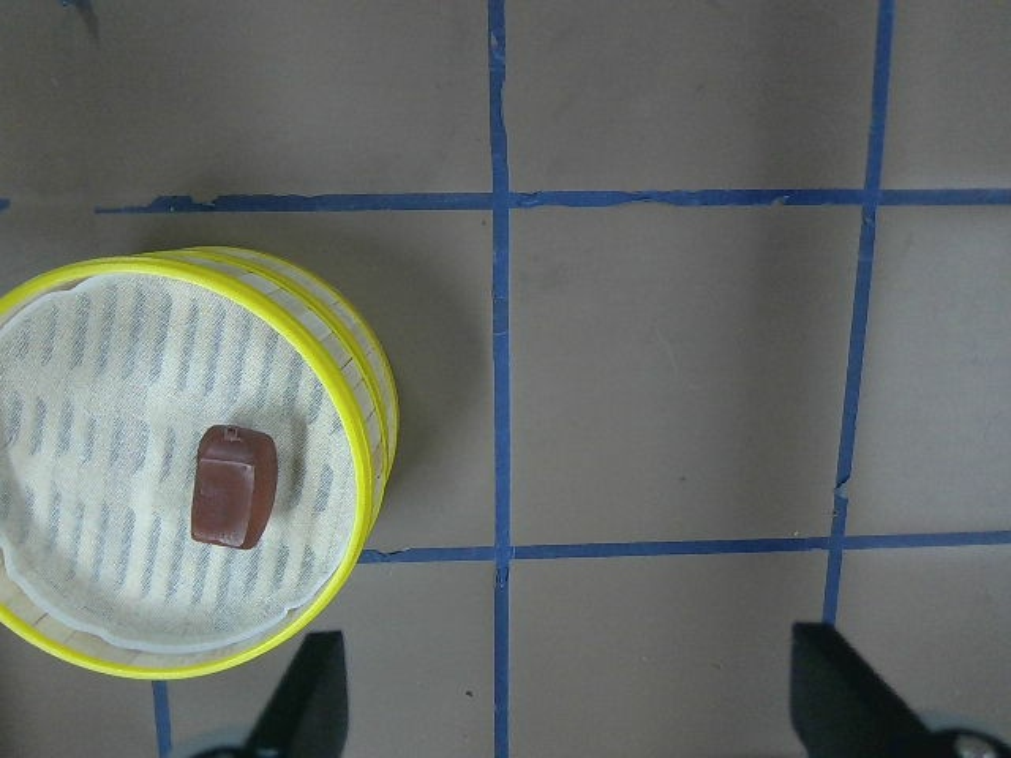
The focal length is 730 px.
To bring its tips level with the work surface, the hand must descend 32.6cm.
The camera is 46.9cm above the work surface.
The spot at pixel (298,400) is 8.6cm above the work surface.
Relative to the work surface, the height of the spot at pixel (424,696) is 0.0cm.
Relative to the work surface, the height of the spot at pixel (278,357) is 8.6cm.
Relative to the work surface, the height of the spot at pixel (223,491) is 10.7cm.
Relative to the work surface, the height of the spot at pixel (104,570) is 8.7cm.
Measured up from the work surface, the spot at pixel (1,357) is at 9.7cm.
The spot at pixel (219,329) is 8.5cm above the work surface.
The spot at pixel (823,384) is 0.0cm above the work surface.
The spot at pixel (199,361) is 8.4cm above the work surface.
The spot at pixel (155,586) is 8.8cm above the work surface.
